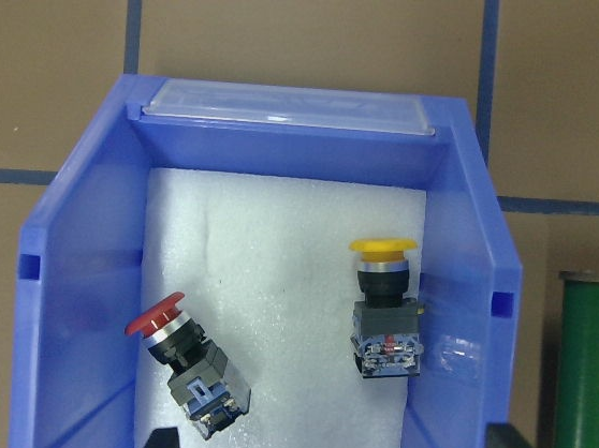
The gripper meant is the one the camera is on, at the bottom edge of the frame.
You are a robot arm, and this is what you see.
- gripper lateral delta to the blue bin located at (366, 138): 0.028 m to the right.
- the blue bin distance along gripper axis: 0.112 m.
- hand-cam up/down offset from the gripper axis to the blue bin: 0.110 m up.
